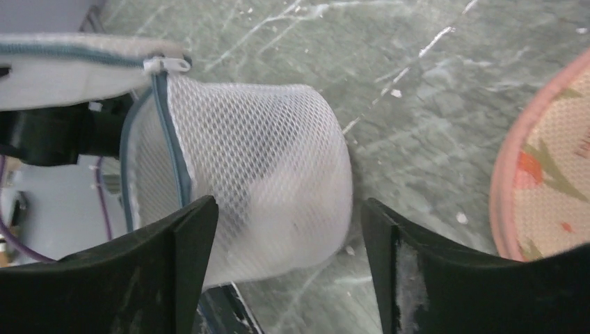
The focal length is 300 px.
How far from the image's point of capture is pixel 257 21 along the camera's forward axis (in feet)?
1.12

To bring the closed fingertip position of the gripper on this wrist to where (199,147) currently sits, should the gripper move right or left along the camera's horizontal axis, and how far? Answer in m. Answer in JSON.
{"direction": "left", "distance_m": 0.045}

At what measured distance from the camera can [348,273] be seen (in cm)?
26.7

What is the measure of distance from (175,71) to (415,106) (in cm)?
18.2

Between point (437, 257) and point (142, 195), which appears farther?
point (142, 195)

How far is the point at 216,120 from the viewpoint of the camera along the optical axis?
16.5 centimetres

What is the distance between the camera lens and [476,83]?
0.22m

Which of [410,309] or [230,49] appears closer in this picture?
[410,309]

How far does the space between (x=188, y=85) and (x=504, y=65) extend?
216 mm

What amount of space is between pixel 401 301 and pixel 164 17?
1.600 ft

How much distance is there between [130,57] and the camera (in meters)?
0.15

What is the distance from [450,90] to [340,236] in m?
0.14

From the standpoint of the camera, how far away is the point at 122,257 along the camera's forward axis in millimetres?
76

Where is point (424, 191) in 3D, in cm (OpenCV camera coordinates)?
(9.8, 2.0, 23.8)

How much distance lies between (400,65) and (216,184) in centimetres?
18.7

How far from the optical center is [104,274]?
0.06 m

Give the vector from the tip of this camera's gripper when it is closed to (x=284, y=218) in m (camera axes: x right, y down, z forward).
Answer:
(-0.004, 0.013, 0.035)

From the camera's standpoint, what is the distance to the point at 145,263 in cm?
8.1

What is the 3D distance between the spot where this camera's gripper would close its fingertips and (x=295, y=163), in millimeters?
55

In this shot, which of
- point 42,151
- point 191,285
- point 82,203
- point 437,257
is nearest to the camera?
point 437,257

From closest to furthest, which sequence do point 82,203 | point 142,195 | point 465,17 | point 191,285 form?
1. point 191,285
2. point 142,195
3. point 465,17
4. point 82,203

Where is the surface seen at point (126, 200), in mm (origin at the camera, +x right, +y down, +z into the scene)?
(-116, 23, 200)

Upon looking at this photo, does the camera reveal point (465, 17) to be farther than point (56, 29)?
No

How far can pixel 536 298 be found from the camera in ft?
0.14

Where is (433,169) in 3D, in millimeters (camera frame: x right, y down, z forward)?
(104, 3, 237)

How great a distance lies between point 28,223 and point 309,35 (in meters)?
0.73

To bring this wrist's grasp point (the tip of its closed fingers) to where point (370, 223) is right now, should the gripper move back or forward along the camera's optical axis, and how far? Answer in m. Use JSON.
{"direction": "back", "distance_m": 0.020}
